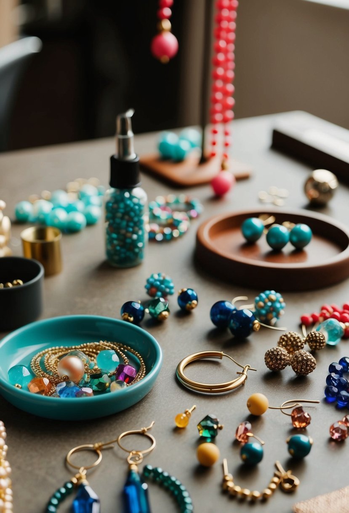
The distance from the camera to the light blue bead cluster at column 64, row 209 is 26 inches.
The dark blue glass bead at column 242, row 323 has a depth from the camera of 20 inches.
In this image, the depth of the gold hoop earring at column 208, row 386 is roughly 19 inches.
The distance from the camera to the spot at pixel column 124, row 177 comes out to 23 inches.
Seen from the camera, the spot at pixel column 103, row 382 lies at a depth of 19 inches.
The direct distance between the gold hoop earring at column 208, row 386 and the dark blue glass bead at column 242, row 323 works out to 2 inches.
